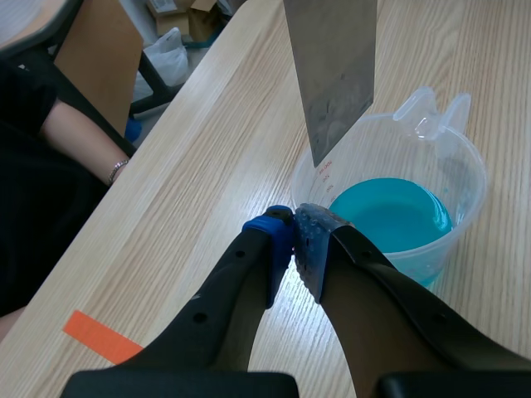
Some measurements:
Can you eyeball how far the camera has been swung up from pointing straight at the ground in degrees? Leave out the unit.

39

